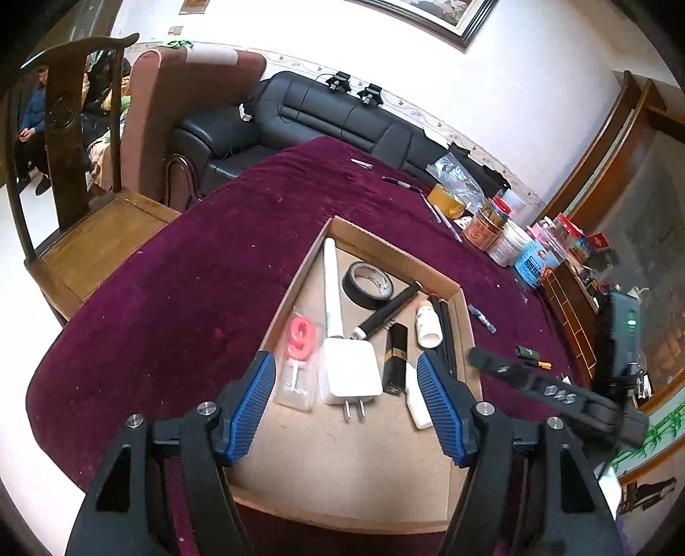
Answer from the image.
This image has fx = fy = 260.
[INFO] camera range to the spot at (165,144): 90cm.
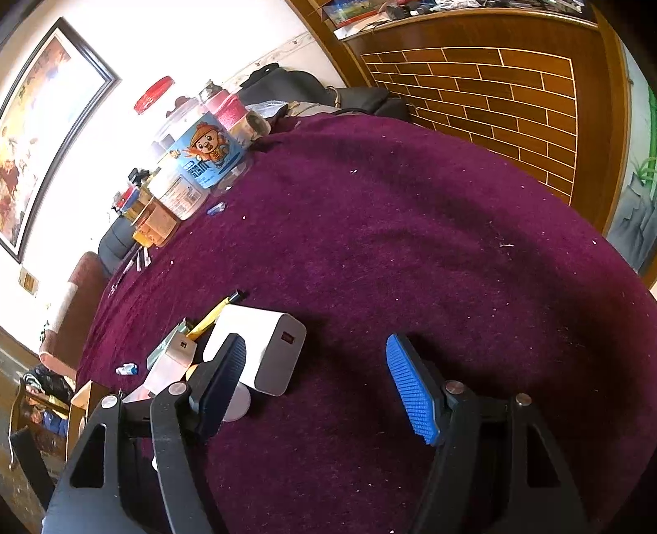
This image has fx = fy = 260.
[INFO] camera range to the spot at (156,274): 36cm.
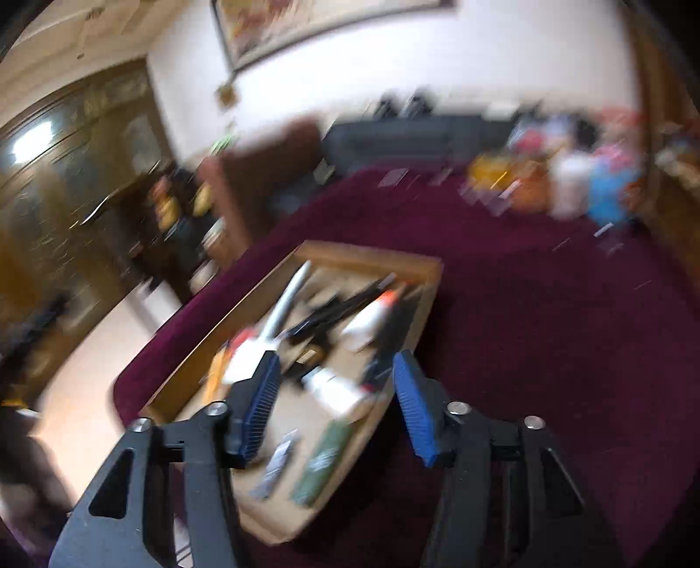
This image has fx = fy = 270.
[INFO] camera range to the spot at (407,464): 16cm.
